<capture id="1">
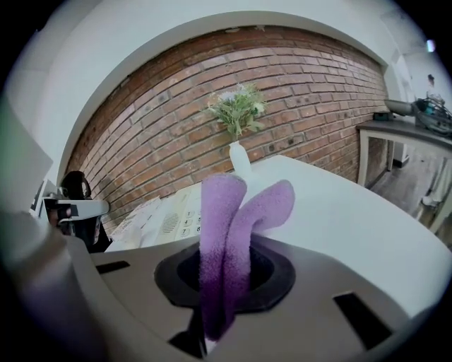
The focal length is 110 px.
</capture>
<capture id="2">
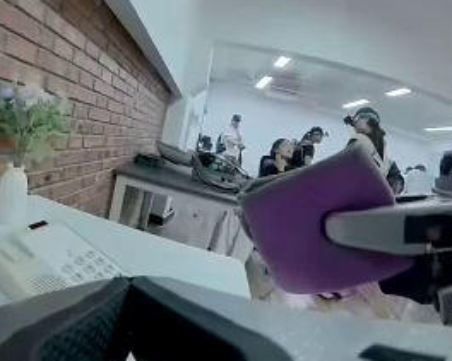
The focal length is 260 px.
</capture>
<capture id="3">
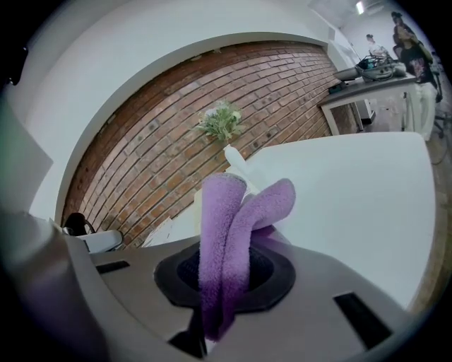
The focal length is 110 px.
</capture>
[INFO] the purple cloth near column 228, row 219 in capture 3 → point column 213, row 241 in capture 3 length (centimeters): 2
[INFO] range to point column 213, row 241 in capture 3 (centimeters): 6
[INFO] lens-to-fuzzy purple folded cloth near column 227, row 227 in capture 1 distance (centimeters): 7
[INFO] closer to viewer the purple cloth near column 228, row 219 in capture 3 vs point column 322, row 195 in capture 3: purple cloth near column 228, row 219 in capture 3
